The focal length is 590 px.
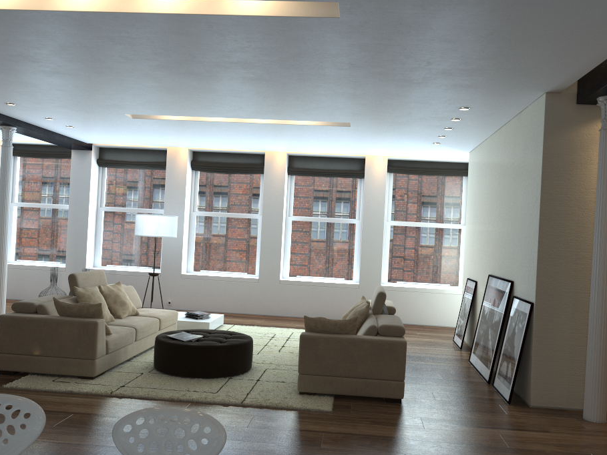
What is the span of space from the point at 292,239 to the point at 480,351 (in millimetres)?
4897

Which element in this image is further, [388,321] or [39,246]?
[39,246]

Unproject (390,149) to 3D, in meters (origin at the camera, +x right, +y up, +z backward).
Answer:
(1.44, 1.28, -9.74)

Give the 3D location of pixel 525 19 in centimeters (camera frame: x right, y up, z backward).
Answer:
(144, 135, -383)

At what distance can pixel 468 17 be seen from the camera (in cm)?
384

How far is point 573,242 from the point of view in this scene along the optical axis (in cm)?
554

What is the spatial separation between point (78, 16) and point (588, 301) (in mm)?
4984

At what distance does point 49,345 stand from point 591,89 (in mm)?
5568

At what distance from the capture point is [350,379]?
5.49 metres

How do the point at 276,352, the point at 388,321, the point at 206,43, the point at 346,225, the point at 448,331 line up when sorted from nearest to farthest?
the point at 206,43 < the point at 388,321 < the point at 276,352 < the point at 448,331 < the point at 346,225

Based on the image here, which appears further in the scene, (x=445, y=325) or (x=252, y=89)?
(x=445, y=325)

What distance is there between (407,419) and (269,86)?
343 cm

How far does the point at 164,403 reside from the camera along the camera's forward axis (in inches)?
202

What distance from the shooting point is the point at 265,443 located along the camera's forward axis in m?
4.28

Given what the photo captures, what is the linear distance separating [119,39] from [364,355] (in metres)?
3.45

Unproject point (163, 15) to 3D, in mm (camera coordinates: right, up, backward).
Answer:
(-975, 1475, -4160)

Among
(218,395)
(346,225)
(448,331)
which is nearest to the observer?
(218,395)

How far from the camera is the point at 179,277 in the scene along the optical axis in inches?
434

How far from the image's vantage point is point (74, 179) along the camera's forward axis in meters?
11.3

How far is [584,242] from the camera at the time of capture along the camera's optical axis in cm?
553

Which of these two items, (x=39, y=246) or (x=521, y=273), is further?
(x=39, y=246)

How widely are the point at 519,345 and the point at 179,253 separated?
22.8 feet

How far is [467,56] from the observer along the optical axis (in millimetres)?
4650
